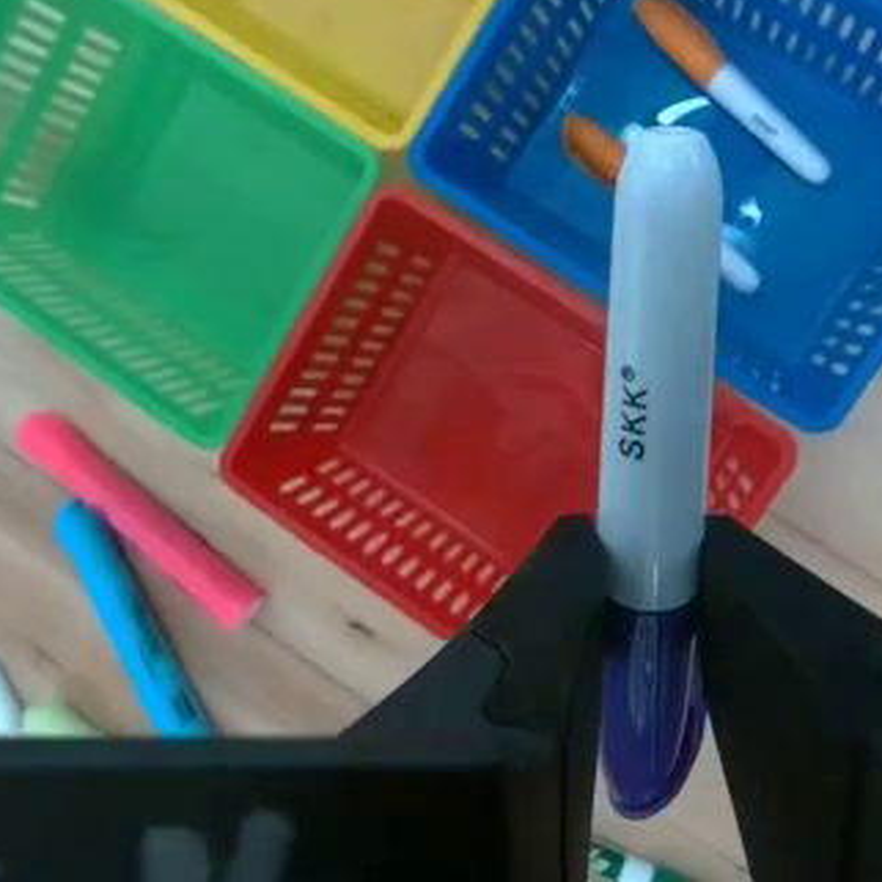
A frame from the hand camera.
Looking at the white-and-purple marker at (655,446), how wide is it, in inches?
~0.5 inches
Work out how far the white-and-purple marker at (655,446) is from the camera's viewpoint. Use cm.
~9.0 centimetres
